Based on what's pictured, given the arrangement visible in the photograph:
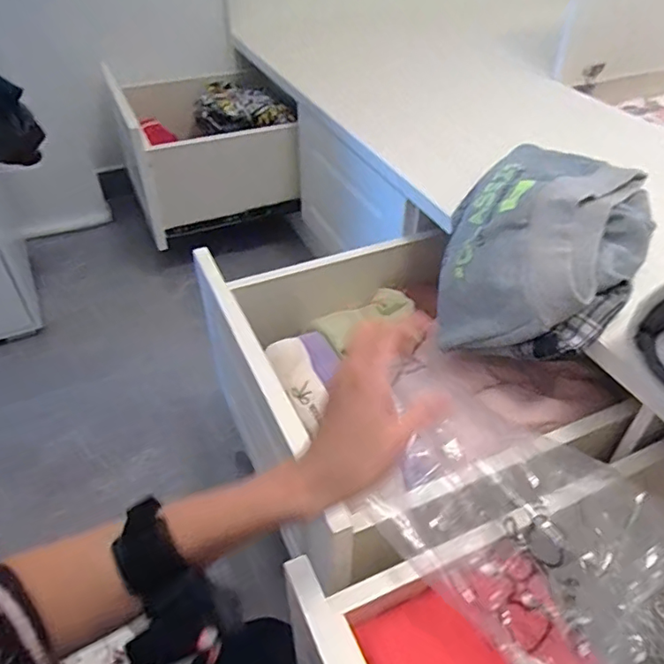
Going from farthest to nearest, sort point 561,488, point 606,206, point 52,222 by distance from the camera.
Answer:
1. point 52,222
2. point 606,206
3. point 561,488

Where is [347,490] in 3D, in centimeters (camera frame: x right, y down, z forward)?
(0.9, 9.7, 33.4)

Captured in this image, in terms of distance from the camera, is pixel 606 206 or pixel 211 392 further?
pixel 211 392

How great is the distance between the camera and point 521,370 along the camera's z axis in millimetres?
729

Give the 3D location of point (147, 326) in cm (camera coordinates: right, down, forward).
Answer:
(-44.6, -1.4, 131.5)

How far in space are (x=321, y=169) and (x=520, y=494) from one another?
992 millimetres

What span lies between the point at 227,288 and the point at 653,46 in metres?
1.246

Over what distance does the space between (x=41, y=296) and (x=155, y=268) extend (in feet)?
1.014

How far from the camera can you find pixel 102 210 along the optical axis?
1.505 m

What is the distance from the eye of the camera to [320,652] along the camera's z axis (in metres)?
0.450

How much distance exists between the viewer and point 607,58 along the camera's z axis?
4.379 feet

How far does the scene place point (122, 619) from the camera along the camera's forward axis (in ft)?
1.135

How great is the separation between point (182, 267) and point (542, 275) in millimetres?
939

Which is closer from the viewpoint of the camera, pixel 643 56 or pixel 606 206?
pixel 606 206

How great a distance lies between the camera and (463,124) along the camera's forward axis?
1781 mm

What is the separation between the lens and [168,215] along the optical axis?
125.0cm

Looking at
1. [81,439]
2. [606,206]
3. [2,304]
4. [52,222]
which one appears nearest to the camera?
[606,206]

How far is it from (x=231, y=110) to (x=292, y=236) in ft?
1.202

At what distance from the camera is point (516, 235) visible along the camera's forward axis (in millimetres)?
664

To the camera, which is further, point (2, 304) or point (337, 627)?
point (2, 304)

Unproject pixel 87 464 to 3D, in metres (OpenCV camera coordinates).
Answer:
(-0.427, 0.232, 0.954)

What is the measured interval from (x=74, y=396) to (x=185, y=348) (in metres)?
0.315

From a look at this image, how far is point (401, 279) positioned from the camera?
0.990 meters
